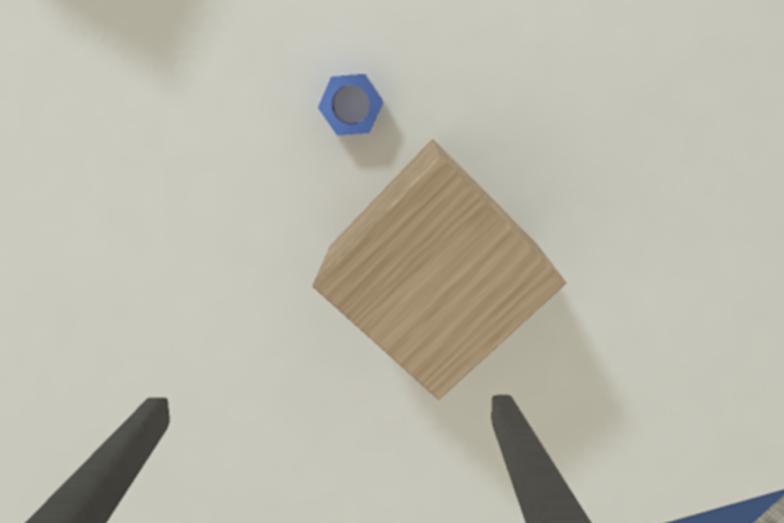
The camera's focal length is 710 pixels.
The block @ (437, 271): how do the jaws need to move on all three axes to get there? A rough figure will do.
Answer: right: 24 millimeters, up: 16 millimeters, forward: 44 millimeters
how far is the spot at (213, 419) off the gripper centerline, left or right? A rough figure will do.
Answer: left: 47 millimeters
Given the gripper's current pointing direction, how far ahead of the fingertips is the spot at (285, 127)? A rough figure will do.
Answer: around 89 millimeters
What's the camera depth reading for the nut @ (335, 118)? A rough figure will do.
Answer: around 198 millimeters
How far in front of the end effector tip, along its axis, is the spot at (213, 419)? A rough figure will do.
Answer: around 94 millimeters
what depth is the spot at (655, 263) at
A rough figure will do.
Answer: around 218 millimeters
Estimate how far the spot at (285, 127) sits to the left or right of the gripper tips. A rough figure will do.
Answer: left: 18 millimeters
